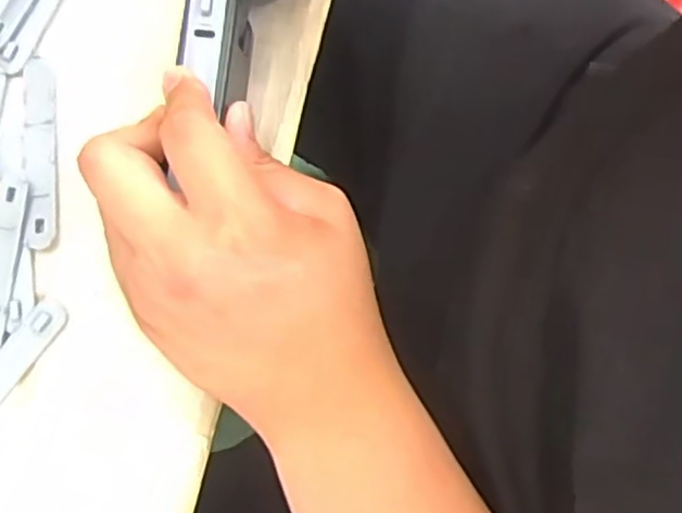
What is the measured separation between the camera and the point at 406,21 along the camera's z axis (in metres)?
0.50

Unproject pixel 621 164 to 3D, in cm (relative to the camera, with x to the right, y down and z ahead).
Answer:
(12.5, -4.1, 32.1)

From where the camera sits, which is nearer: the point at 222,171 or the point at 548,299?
the point at 222,171

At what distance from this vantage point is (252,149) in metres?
0.30

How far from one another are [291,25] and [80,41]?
0.10m

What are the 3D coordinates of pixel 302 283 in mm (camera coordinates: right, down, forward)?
(-14, 9, 256)

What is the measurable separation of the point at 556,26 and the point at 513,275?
22.8 cm

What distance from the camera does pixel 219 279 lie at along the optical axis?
248 millimetres

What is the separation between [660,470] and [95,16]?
312 millimetres

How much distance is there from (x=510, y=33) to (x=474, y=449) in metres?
0.30

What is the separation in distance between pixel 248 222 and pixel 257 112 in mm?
108

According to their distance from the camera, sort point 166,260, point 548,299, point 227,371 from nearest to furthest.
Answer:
1. point 166,260
2. point 227,371
3. point 548,299

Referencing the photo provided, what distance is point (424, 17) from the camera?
49.9cm

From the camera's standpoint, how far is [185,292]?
9.95 inches

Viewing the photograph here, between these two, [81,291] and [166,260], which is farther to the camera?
[81,291]

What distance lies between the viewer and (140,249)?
0.25 metres

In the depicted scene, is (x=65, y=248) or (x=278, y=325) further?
(x=65, y=248)

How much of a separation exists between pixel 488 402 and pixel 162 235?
0.16 meters

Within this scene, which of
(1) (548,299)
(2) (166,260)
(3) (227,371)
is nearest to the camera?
(2) (166,260)

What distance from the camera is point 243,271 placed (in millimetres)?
246

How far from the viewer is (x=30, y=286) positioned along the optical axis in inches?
12.53

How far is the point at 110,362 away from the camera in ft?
1.03

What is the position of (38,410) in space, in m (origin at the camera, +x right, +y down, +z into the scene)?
(-0.132, 0.067, 0.314)
